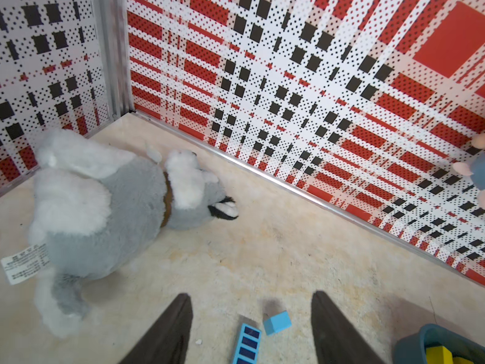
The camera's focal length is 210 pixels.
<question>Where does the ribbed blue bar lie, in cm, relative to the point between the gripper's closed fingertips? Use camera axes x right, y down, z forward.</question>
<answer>(-0.6, 14.4, 16.8)</answer>
